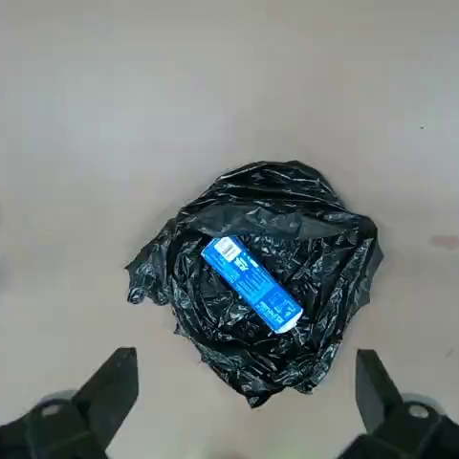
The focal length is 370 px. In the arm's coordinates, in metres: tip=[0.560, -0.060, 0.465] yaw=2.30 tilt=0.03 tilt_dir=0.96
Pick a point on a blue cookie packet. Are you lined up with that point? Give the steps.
Blue cookie packet: at (253, 285)
Going straight down, the gripper lands at: (264, 232)
Gap right in the image ≈ -0.018 m
Gap up in the image ≈ -0.094 m
Image right, in the arm's axes = (cos(yaw), sin(yaw)) = (cos(2.30), sin(2.30)) = (-0.666, 0.746)
Image up, in the arm's axes = (-sin(yaw), cos(yaw)) = (-0.746, -0.666)
Move = gap right × image right + gap up × image up = -0.018 × (-0.666, 0.746) + (-0.094) × (-0.746, -0.666) = (0.082, 0.049) m
New position = tip + move = (0.560, -0.060) + (0.082, 0.049) = (0.642, -0.011) m
Distance to move = √(0.082² + 0.049²) = 0.096 m
Lined up (within 0.02 m)? 0.096 ≥ 0.02, so no
